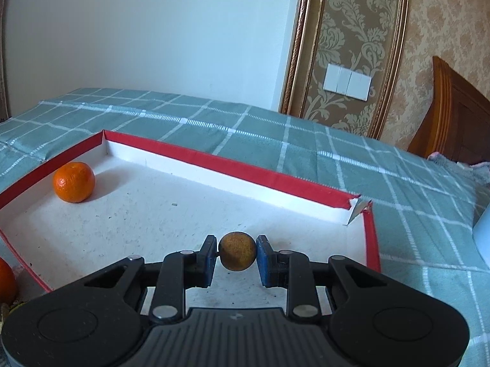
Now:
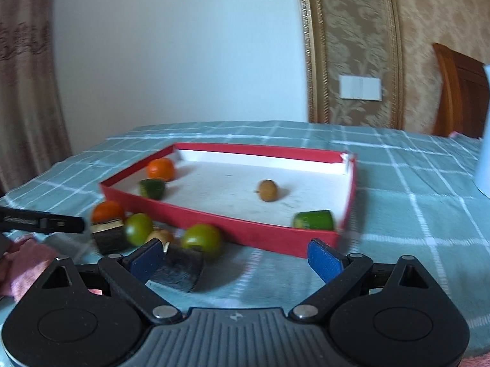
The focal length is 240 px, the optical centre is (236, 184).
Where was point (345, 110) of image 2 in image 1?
[324, 103]
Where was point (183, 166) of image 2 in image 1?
[111, 169]
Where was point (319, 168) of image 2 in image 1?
[314, 211]
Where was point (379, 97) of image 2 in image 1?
[365, 97]
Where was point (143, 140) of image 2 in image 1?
[76, 110]
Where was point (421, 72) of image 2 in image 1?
[414, 81]
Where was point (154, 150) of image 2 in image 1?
[81, 131]
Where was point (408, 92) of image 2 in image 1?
[396, 98]
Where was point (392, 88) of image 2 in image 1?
[381, 91]
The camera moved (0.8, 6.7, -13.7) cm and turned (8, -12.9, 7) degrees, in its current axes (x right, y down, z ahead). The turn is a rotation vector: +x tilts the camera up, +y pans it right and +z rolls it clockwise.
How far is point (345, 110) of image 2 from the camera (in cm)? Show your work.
In image 1: (324, 103)
Lens distortion: too large to triangulate
Depth by eye: about 80.8 cm
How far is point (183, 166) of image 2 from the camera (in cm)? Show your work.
In image 1: (111, 169)
Lens distortion: too large to triangulate
Depth by eye: about 41.9 cm
